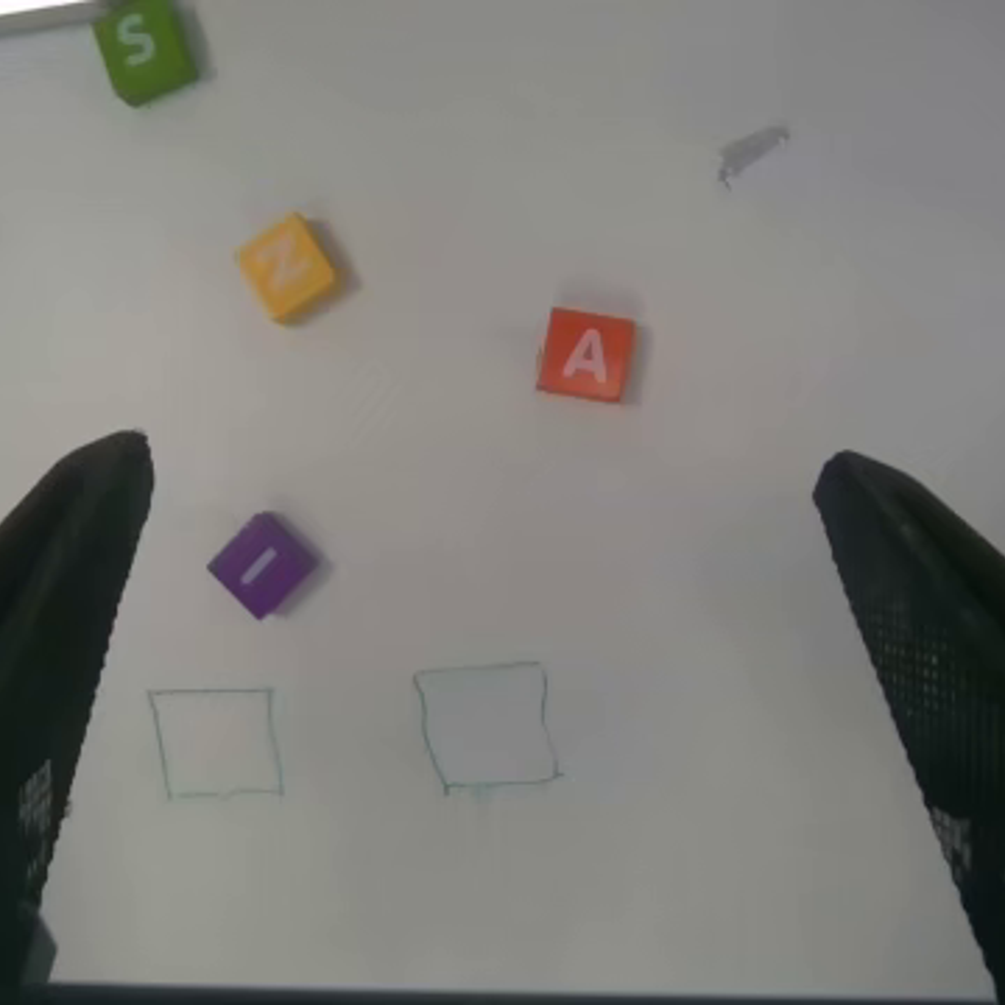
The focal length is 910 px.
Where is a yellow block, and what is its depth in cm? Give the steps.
Location: (286, 266)
Endpoints: (264, 232), (312, 304)
Span in pixels = sqrt((312 - 264)**2 + (304 - 232)**2) = 87 px
Real span ~ 3.2 cm
Distance = focal length * real span / span in pixels = 910 * 3.2 / 87 = 33.5 cm
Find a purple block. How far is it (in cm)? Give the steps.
Location: (261, 568)
Endpoints: (233, 593), (293, 534)
Span in pixels = sqrt((293 - 233)**2 + (593 - 534)**2) = 84 px
Real span ~ 3.2 cm
Distance = focal length * real span / span in pixels = 910 * 3.2 / 84 = 34.7 cm
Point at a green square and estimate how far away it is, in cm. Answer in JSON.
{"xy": [143, 43], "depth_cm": 33.3}
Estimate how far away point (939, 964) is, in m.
0.336
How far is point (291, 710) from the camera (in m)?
0.364
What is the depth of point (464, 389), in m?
0.344
